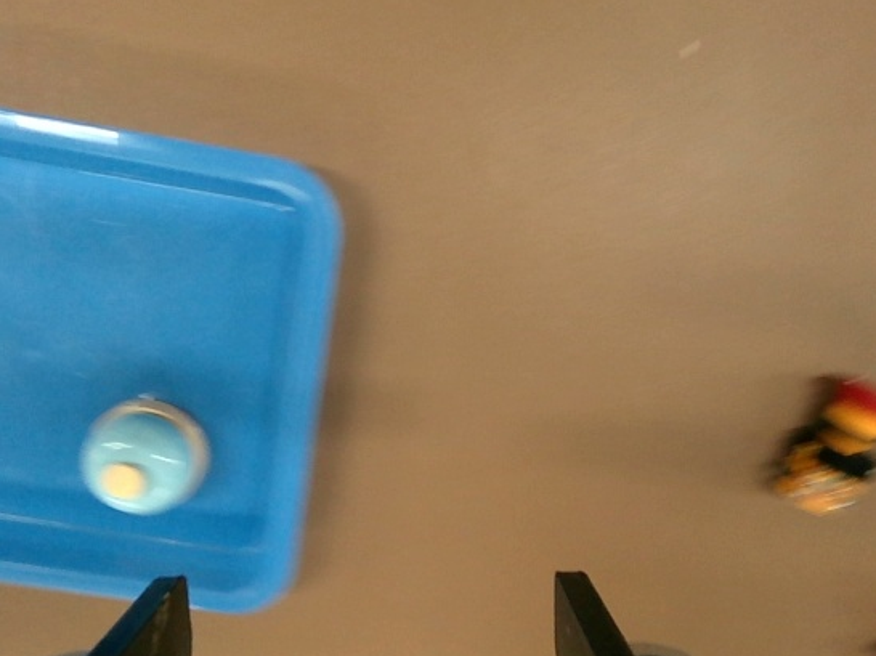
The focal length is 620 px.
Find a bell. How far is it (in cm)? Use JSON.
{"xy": [143, 457], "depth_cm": 32.8}
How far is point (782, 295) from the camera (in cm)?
35.5
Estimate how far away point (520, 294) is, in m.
0.352
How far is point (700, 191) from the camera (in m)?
0.339
